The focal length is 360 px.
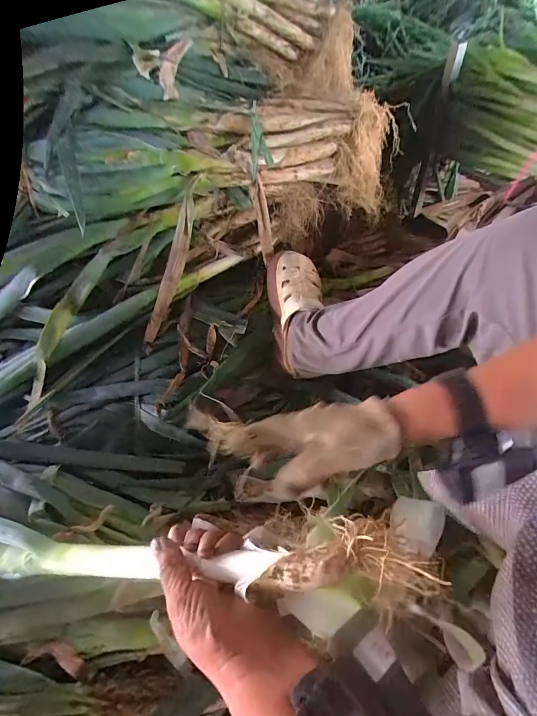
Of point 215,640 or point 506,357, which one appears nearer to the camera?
point 215,640

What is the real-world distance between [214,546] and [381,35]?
1.984 metres

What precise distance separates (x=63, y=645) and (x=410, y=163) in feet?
4.359

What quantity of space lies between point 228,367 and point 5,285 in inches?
17.78

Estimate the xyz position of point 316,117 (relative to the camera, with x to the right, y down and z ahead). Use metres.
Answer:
(0.088, -0.443, 0.661)

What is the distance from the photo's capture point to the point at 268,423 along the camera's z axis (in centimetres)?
32.2

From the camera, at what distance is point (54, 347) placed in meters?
0.664

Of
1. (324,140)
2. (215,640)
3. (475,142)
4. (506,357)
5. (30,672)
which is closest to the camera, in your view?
(215,640)

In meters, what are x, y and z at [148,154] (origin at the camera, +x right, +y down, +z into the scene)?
(-0.208, -0.354, 0.625)

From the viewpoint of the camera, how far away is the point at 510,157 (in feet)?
2.779

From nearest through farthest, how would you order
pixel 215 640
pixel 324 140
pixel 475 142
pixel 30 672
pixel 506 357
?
pixel 215 640 < pixel 506 357 < pixel 30 672 < pixel 324 140 < pixel 475 142

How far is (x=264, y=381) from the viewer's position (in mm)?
709

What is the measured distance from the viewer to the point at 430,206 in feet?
3.735

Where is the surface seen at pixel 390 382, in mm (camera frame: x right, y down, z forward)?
(232, 46, 683)

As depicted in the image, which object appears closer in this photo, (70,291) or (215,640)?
(215,640)

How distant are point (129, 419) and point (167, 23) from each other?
752 mm

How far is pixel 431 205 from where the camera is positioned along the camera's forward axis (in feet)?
3.759

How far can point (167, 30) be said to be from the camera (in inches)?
27.05

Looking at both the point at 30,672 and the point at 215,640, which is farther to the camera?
the point at 30,672

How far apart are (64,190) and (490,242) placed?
0.657 meters

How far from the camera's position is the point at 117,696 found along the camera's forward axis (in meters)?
0.429

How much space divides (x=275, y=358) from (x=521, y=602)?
504 millimetres

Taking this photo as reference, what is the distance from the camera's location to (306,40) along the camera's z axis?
2.384 ft
